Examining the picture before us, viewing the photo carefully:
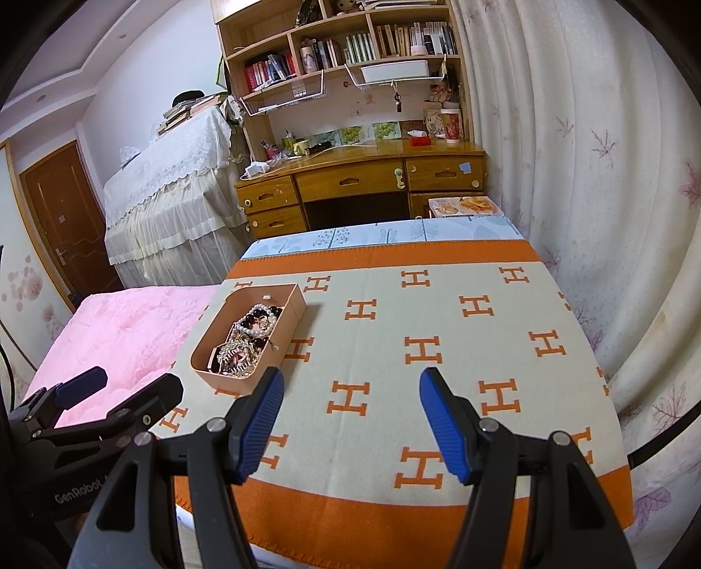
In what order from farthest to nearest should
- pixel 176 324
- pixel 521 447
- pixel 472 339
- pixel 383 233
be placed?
1. pixel 176 324
2. pixel 383 233
3. pixel 472 339
4. pixel 521 447

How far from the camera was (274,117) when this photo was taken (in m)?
1.35

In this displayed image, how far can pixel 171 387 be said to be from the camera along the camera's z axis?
11.8 cm

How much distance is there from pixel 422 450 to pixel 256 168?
1.40 m

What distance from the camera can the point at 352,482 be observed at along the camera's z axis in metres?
0.22

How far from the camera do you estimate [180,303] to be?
0.78 metres

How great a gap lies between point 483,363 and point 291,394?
0.786 feet

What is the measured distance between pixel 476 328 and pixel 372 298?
0.17 meters

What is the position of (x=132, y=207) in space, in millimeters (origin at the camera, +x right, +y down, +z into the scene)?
(-1565, -676, 1346)

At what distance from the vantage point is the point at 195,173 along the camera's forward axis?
3.777 ft

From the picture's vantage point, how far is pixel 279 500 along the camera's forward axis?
8.38 inches

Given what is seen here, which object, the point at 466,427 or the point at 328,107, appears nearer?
the point at 466,427

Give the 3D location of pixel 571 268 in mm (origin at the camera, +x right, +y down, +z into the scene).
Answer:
(434, -66, 394)

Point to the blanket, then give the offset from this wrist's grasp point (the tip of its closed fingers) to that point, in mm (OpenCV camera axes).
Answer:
(437, 350), offset (107, 25, 192)

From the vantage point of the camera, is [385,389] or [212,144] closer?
[385,389]

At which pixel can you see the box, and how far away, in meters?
(289, 324), 0.384 meters

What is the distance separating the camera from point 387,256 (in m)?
0.51

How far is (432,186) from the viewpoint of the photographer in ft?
3.35

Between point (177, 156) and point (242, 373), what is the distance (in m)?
1.54
